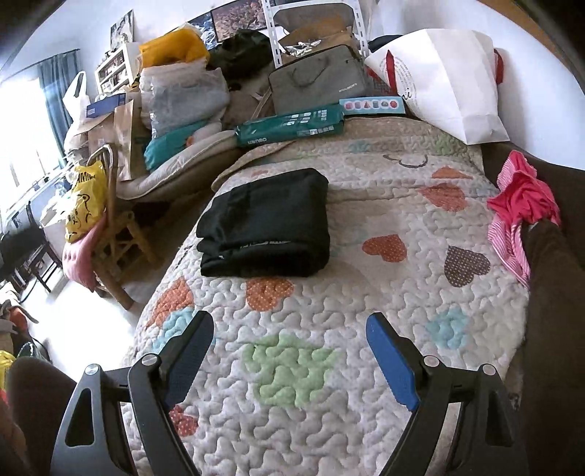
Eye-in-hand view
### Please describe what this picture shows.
The picture shows a cluttered room in which a folded dark garment lies on a patterned quilted cover, with bags, boxes and cloths piled around it and two black gripper fingers in the foreground.

### Estimate the true distance between pixel <364, 428> and the pants seen at <266, 229>. Tell me briefly.
approx 0.243 metres

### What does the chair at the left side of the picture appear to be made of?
The chair appears to be made of wood.

### Order pixel <256, 69> and pixel <321, 189> by distance to the camera: which is closest? Tell me briefly.
Pixel <321, 189>, it seems.

### Report the depth value at the pants seen at <266, 229>. Answer in a sentence.
The pants seen at <266, 229> sit about 0.279 metres away.

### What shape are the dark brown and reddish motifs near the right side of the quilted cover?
They are heart-shaped.

### Pixel <343, 240> is it farther from camera than pixel <288, 423>? True or false?
True.

